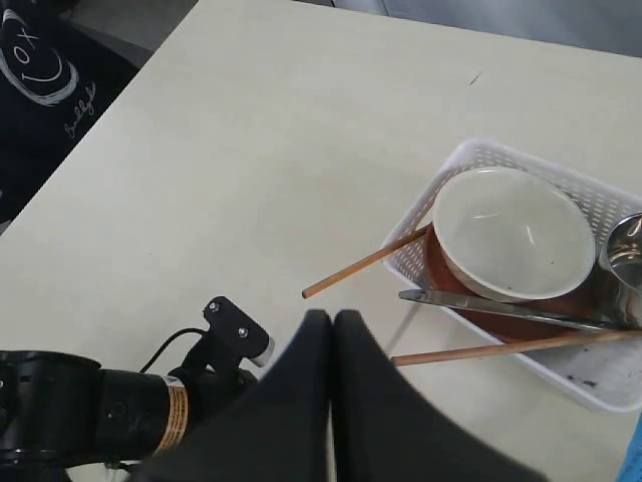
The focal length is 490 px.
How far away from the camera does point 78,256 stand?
71.1 cm

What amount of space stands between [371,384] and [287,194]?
54.2 cm

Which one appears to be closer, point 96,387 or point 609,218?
point 96,387

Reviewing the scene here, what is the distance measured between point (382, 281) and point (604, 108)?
0.288 m

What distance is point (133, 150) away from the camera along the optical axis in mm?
779

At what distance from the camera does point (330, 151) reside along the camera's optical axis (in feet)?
2.050

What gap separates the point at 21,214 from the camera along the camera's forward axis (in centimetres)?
81.2

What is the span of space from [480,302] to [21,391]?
1.020ft

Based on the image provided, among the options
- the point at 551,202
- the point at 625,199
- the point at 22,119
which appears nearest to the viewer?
the point at 625,199

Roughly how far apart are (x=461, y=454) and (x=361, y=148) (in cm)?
56.1

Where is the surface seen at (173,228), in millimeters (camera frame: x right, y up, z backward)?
(-198, -11, -666)

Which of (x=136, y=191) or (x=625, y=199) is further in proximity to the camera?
(x=136, y=191)

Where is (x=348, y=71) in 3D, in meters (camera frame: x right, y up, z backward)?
(0.039, 0.204, -0.680)

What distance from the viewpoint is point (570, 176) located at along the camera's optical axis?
0.402 meters

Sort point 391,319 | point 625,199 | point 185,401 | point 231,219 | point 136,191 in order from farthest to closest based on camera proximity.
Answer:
point 136,191 → point 231,219 → point 391,319 → point 625,199 → point 185,401

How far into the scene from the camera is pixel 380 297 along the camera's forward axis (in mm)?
506

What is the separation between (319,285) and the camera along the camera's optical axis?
0.383m

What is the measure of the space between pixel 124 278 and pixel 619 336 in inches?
21.98

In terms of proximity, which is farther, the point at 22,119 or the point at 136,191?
the point at 22,119

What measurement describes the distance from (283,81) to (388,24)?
0.550ft

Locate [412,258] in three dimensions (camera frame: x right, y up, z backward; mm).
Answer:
(88, -36, -471)

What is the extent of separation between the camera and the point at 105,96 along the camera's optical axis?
1.242m

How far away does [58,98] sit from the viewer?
3.640ft
